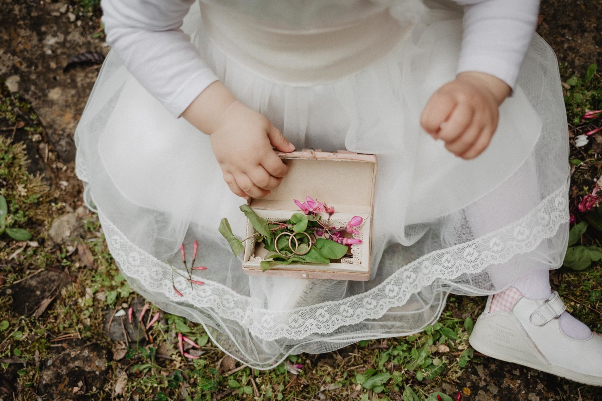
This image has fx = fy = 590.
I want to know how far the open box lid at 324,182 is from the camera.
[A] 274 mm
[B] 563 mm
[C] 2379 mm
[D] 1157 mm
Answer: [B]
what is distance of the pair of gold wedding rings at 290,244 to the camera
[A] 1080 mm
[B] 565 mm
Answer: [B]
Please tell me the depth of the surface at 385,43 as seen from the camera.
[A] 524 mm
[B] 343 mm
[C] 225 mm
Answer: [A]
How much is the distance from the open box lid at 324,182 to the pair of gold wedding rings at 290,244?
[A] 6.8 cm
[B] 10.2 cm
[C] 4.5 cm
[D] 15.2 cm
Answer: [A]
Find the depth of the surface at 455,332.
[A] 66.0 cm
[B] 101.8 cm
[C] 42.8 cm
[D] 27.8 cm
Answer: [A]
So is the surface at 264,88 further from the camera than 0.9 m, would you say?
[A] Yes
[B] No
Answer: [B]
